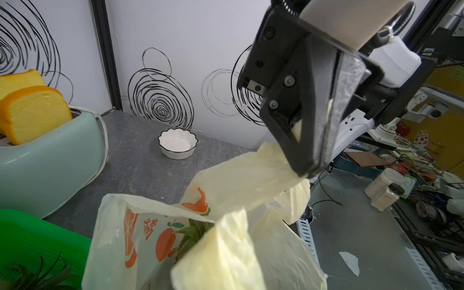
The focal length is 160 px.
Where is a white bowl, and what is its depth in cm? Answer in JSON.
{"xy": [177, 141], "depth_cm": 64.1}
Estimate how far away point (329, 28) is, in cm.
11.3
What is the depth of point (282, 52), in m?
0.118
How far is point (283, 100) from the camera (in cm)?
12.5
